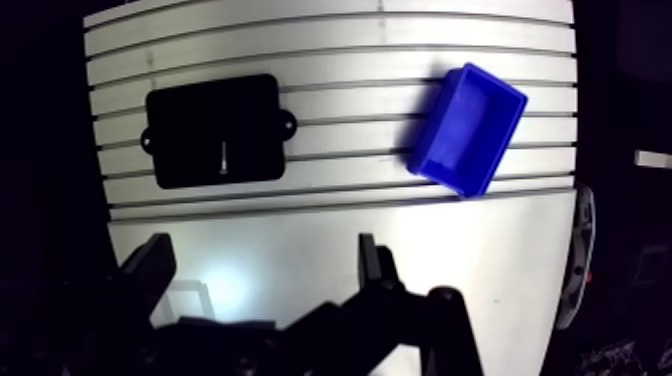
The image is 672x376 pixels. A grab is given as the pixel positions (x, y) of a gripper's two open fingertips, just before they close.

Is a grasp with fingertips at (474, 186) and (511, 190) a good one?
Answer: No

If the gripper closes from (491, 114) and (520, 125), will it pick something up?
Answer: Yes

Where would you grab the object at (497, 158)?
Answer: [[469, 93], [481, 56]]

